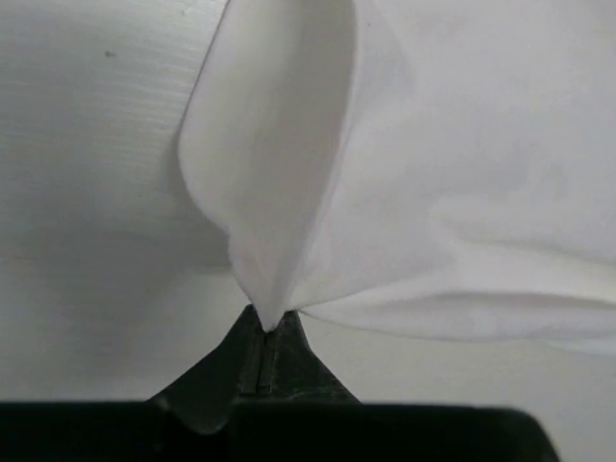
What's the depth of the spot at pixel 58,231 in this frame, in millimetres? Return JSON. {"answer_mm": 178}
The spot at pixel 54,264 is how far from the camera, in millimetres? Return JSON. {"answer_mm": 182}
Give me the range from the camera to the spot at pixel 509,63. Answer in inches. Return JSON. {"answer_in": 8.0}
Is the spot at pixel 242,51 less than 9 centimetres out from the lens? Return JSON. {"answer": false}
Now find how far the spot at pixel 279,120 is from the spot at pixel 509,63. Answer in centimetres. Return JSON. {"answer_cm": 9.3}
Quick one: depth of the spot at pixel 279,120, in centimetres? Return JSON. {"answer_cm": 18.5}
